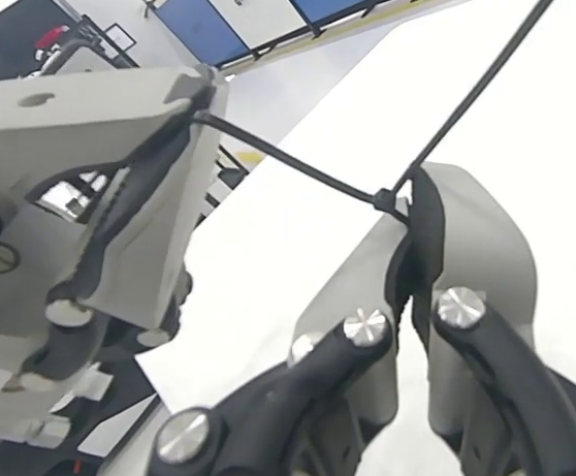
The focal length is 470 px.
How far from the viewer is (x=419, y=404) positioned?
0.774ft

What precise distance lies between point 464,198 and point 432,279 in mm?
20

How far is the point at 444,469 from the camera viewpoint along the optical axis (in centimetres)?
20.7

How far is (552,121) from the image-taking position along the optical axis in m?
0.284

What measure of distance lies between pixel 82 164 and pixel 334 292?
0.055 metres

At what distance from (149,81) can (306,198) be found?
1.199 ft

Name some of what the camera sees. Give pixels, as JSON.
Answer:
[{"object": "black zip tie", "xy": [526, 32]}]

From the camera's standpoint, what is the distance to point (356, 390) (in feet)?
0.272

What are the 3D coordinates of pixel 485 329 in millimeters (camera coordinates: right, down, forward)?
(34, 17, 76)

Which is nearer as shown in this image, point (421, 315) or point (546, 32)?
point (421, 315)

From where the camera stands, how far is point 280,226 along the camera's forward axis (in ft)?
1.548

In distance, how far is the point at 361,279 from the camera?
0.319 feet

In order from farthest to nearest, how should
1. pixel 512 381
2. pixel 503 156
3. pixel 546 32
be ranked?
1. pixel 546 32
2. pixel 503 156
3. pixel 512 381

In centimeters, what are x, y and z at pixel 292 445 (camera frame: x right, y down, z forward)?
(0.2, 3.1, 7.5)

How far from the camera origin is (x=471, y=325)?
77 millimetres

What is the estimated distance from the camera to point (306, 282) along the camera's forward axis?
0.383 metres

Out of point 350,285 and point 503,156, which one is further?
point 503,156

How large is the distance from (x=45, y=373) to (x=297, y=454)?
93mm
